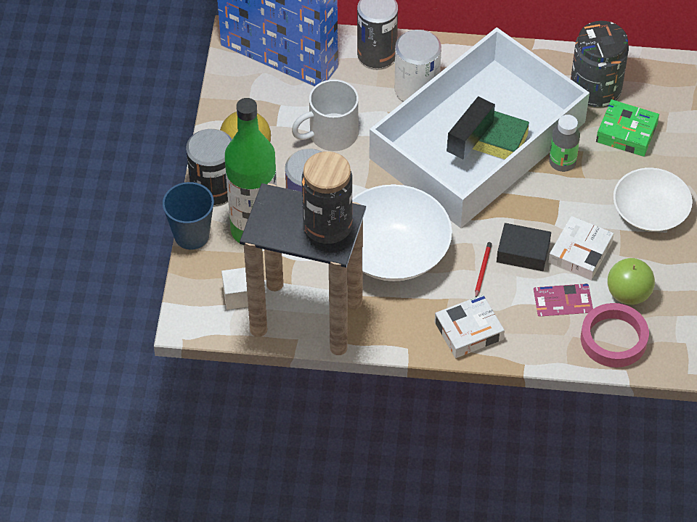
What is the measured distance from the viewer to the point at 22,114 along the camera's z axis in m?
4.214

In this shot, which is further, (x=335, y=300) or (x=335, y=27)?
(x=335, y=27)

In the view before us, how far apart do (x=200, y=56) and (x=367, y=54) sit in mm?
996

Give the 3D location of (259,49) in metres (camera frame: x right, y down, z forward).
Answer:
(-0.147, -0.350, 3.381)

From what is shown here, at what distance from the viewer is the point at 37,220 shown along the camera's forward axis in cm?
405.7

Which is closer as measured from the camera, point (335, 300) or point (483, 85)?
point (335, 300)

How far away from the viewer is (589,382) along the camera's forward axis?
3.046 m

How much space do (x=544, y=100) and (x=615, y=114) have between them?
124 mm

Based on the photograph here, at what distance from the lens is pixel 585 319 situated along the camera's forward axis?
10.110 ft

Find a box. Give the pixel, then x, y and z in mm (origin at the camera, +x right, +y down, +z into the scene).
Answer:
[469,326], at (182, 99, 3070)

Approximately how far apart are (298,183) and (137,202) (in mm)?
1015

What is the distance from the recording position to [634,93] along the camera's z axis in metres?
3.369

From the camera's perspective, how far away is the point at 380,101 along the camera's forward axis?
336.0 cm

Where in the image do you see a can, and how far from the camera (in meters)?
(377,32), 3.322 meters

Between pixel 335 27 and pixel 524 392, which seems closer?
pixel 335 27

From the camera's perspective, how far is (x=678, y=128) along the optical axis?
3325mm

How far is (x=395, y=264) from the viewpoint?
10.382 feet

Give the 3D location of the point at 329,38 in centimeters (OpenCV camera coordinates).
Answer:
(-3.1, -36.1, 330.6)

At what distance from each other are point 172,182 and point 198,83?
0.867 feet
